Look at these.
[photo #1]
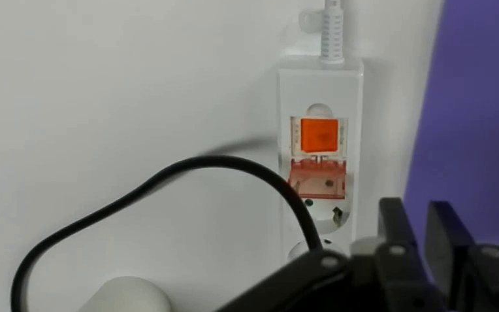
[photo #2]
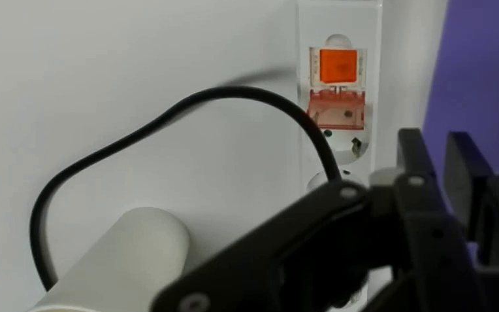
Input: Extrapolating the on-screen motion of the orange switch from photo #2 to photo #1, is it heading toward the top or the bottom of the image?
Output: the bottom
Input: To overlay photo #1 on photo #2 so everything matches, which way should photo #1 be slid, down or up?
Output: up
